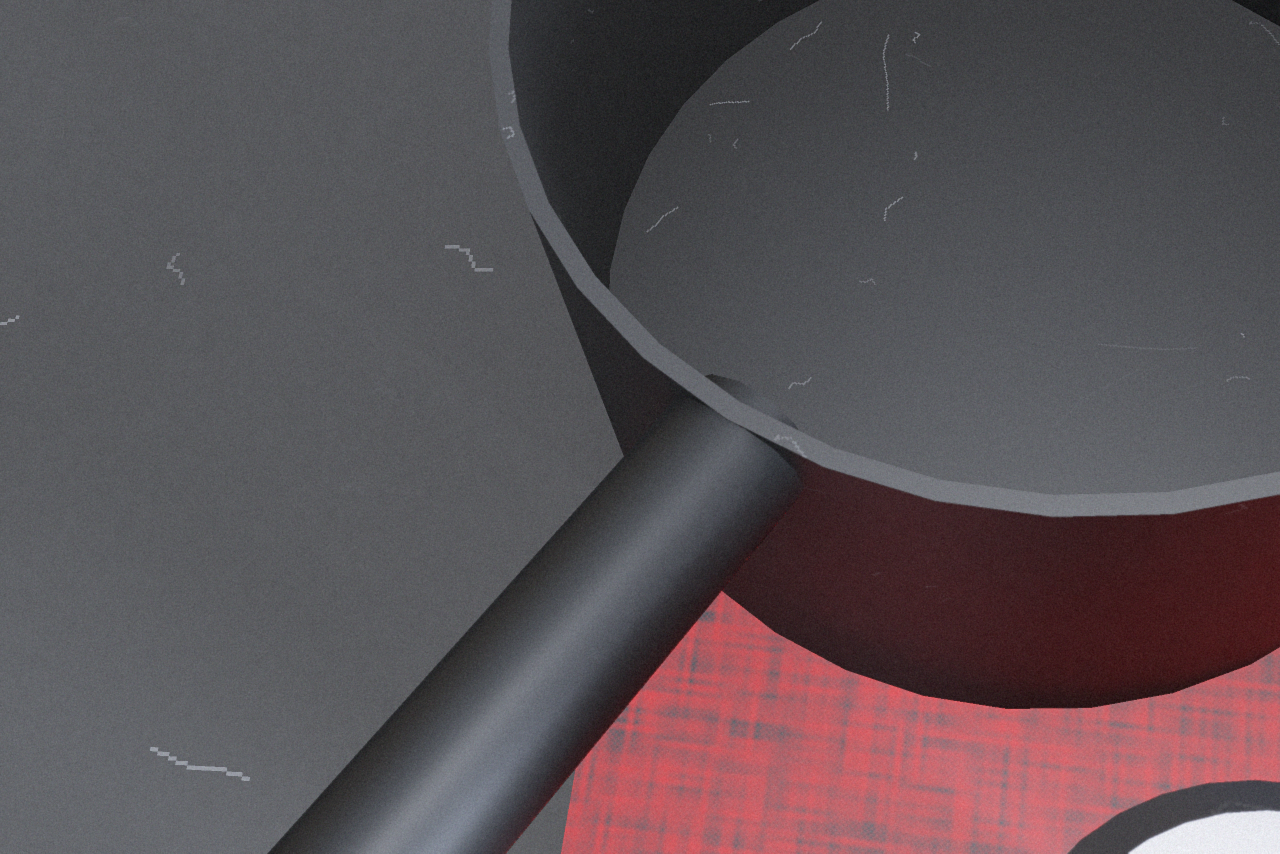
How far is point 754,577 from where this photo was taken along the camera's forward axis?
0.302 m

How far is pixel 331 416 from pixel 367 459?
13 millimetres

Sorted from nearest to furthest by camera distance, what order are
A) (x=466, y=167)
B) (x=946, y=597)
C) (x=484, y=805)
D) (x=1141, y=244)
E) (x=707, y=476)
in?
(x=484, y=805), (x=707, y=476), (x=946, y=597), (x=1141, y=244), (x=466, y=167)

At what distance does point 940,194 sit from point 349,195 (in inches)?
4.81

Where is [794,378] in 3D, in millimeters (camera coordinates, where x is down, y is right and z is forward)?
(-9, 29, 342)

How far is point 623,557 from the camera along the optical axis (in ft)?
0.747

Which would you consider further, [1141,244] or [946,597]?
[1141,244]

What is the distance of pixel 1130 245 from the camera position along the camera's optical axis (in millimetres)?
345

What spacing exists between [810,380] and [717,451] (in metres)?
0.108

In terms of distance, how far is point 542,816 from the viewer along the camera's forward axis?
31.6cm

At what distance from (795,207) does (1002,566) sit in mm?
128

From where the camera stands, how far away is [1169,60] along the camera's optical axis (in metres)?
0.362

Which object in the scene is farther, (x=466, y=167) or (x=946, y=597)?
(x=466, y=167)

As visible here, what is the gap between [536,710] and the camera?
21.8 centimetres

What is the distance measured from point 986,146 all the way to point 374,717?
16.3cm

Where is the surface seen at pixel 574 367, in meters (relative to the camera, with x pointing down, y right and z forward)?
(-0.012, -0.013, 0.354)

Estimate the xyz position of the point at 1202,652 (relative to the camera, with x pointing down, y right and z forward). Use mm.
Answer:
(36, 91, 291)

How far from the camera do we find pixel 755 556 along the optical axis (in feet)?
0.949

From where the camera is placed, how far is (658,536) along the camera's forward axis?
230 mm

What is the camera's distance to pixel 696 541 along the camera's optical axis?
0.231 meters

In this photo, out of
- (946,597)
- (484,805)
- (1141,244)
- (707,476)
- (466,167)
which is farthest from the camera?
(466,167)

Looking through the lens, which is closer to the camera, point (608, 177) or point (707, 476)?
point (707, 476)

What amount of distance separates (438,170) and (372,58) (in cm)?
3.4
